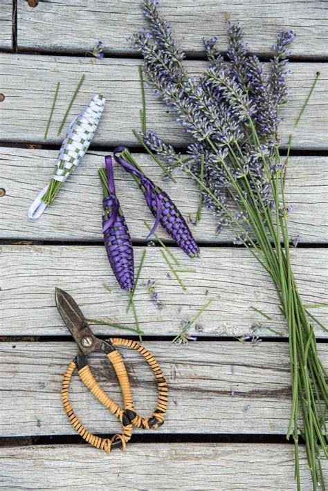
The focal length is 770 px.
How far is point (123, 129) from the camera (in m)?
0.862
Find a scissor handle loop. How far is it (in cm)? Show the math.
Location: (159, 380)
Edges: (135, 341), (160, 425)
Size in pixels = √((160 − 135)² + (425 − 341)²) = 88 px
Actual size ≈ 9.4 cm
Distance = focal length × actual size / size in pixels = 770 × 9.4 / 88 = 82.2 cm
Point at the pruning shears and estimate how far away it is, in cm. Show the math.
Location: (93, 385)
Edges: (59, 288), (131, 435)
Size in pixels = √((131 − 59)² + (435 − 288)²) = 164 px
Actual size ≈ 17.4 cm
Distance = focal length × actual size / size in pixels = 770 × 17.4 / 164 = 81.7 cm
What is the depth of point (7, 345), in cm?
84.3
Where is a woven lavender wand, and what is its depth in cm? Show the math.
Location: (116, 230)
Edges: (105, 157), (126, 290)
Size in pixels = √((126 − 105)² + (290 − 157)²) = 135 px
Actual size ≈ 14.3 cm
Distance = focal length × actual size / size in pixels = 770 × 14.3 / 135 = 81.6 cm
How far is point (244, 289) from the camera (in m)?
0.855
